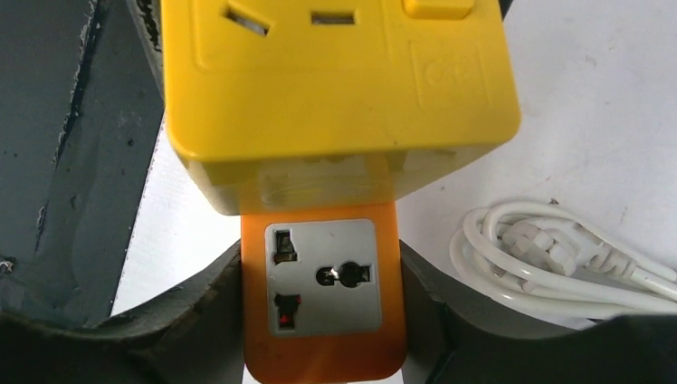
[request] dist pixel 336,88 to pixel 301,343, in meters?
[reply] 0.08 m.
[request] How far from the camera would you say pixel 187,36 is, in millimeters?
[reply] 67 mm.
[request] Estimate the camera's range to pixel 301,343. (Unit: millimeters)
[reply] 115 mm.
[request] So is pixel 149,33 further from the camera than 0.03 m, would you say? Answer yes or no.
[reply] Yes.
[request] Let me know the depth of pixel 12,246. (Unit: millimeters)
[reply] 249 mm.
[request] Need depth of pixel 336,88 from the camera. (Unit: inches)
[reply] 3 in.
